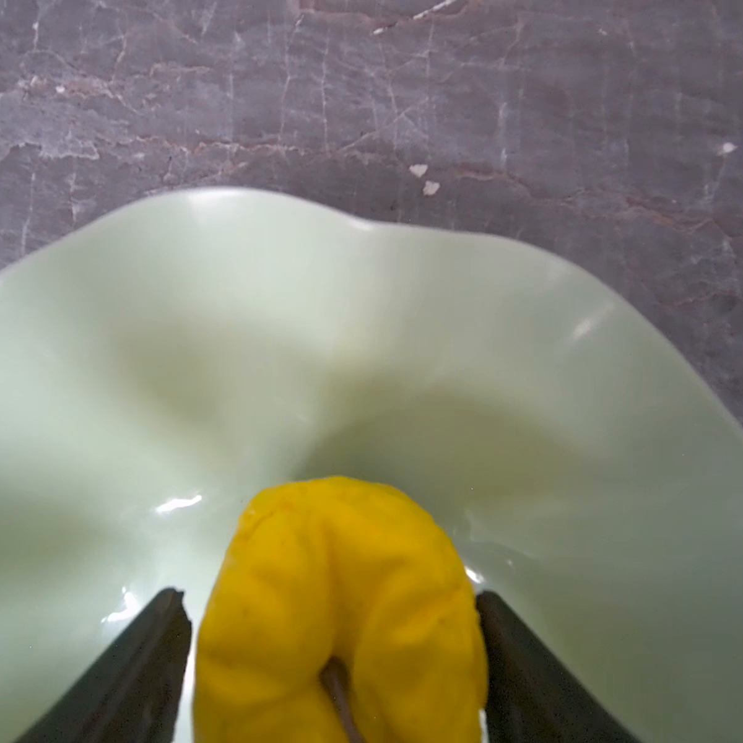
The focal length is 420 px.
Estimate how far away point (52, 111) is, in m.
0.143
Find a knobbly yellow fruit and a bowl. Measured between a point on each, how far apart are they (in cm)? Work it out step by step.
Knobbly yellow fruit: at (340, 579), depth ~ 8.0 cm
Bowl: at (23, 468), depth ~ 10.2 cm
Gap in the image plane ~ 7.9 cm
Depth gap = 10.2 - 8.0 = 2.2 cm
Distance = sqrt(gap in the image plane**2 + depth gap**2) = sqrt(7.9**2 + 2.2**2) = 8.2 cm
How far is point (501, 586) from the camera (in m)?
0.118
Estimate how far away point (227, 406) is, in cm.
11.3
